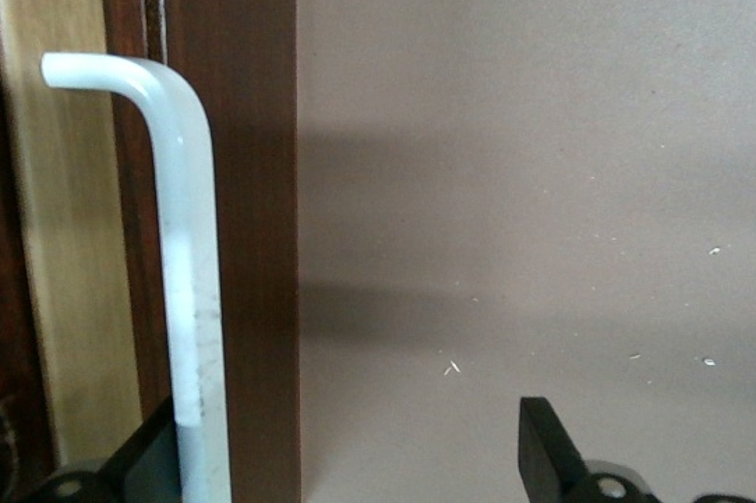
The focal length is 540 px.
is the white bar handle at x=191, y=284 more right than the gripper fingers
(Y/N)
N.
